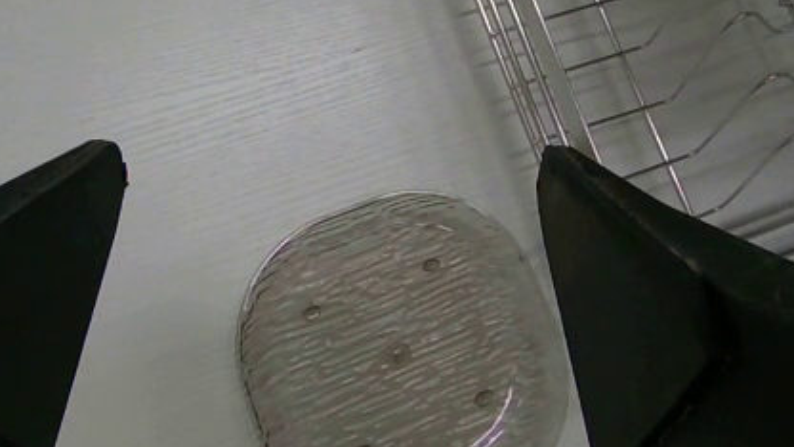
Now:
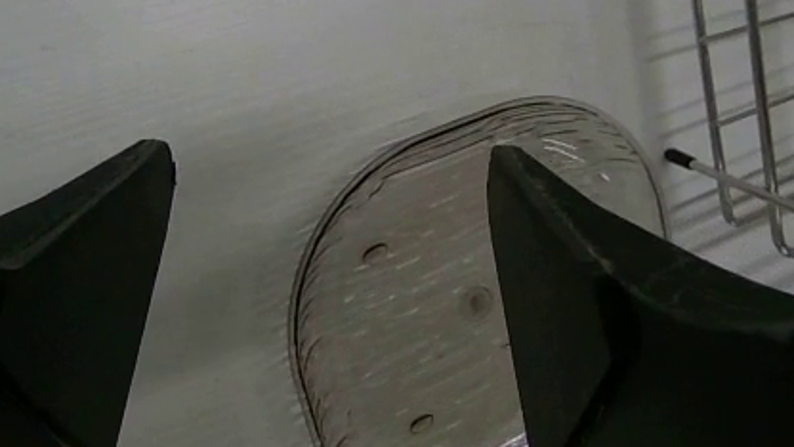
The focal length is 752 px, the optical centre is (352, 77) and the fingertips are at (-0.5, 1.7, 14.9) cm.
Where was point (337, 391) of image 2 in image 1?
[287, 421]
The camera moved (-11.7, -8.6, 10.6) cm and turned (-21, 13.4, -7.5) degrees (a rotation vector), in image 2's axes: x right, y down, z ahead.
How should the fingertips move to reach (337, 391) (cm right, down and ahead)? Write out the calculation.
Match in image 1: (287, 421)
Lens distortion: small
Corrected for the turn = (287, 421) rotated by (21, -13.4, 7.5) degrees = (90, 111)
Disparity in y = 111 − 391 = -280 px
Pixels from centre = 111 − 77 = 34 px
Depth = (focal length × move down − pixels from centre × move ahead) / disparity = (752 × (-8.6) − 34 × 10.6) / (-280) = (-6467.2 − 360.4) / (-280) = -6827.6 / (-280) = 24.4 cm
Right of the camera = (x − centre x) × depth / focal length = (337 − 352) × 24.4 / 752 = -0.5 cm
Down from the camera = (y − centre y) × depth / focal length = (391 − 77) × 24.4 / 752 = 10.2 cm
From the fingertips = (right, down, depth) − fingertips = (-0.5, 10.2, 24.4) − (-0.5, 1.7, 14.9) = (0.0, 8.5, 9.5) cm
Would closing now pinch that exact spot? no
